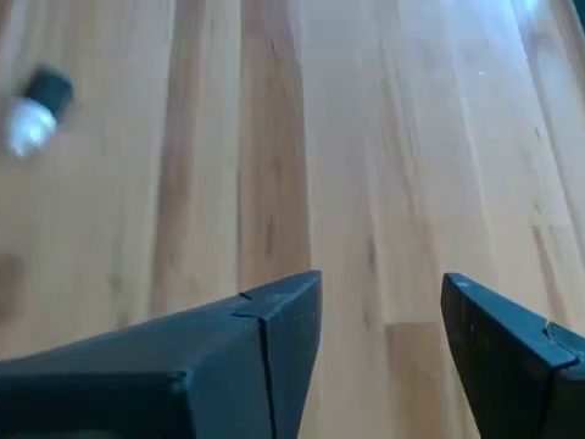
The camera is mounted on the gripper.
Query: What forward advance puts the fingertips level with the small bottle?
[1] 2.9 inches [2] 1.8 inches [3] 4.7 inches [4] 7.6 inches
Result: [3]
Query: How far apart sideways are the gripper tips and the small bottle, and in what direction?
[1] 6.9 inches right [2] 6.9 inches left
Result: [2]
